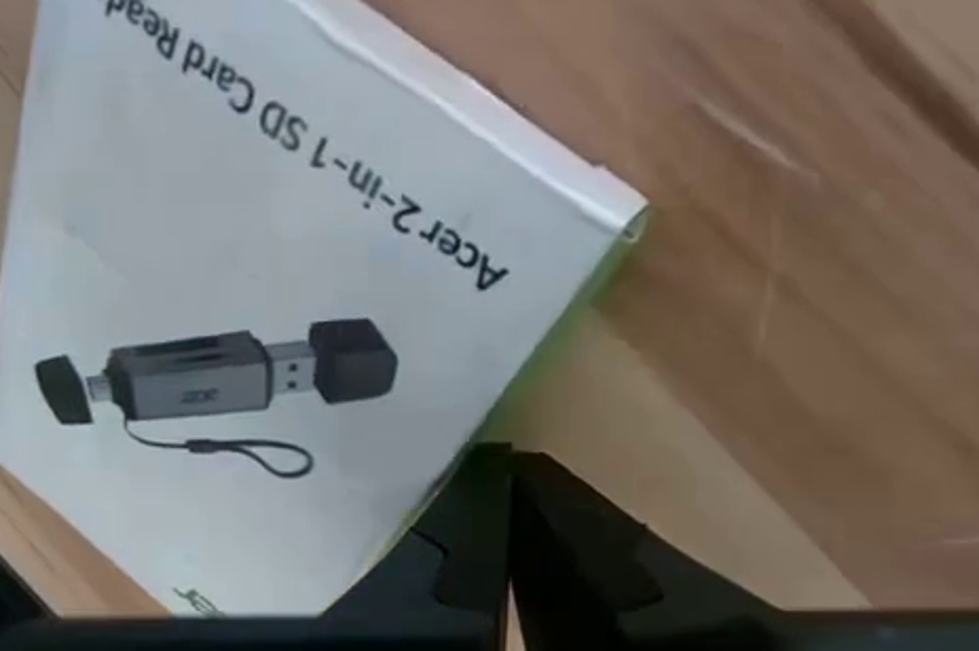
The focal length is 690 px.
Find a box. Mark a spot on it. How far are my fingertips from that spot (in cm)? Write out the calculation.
Where the fingertips would meet: at (516, 467), depth: about 10.9 cm
Box: at (311, 239), depth: about 9.8 cm
Ahead = object depth - fingertip depth = 9.8 - 10.9 = -1.1 cm
Right of the fingertips: about -3.0 cm
Down from the fingertips: about -3.4 cm
Total distance = sqrt(ahead^2 + right^2 + down^2) = sqrt((-1.1)^2 + (-3.0)^2 + (-3.4)^2) = 4.7 cm
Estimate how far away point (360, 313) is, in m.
0.099
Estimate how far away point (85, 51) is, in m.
0.101
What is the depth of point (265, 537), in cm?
12.4
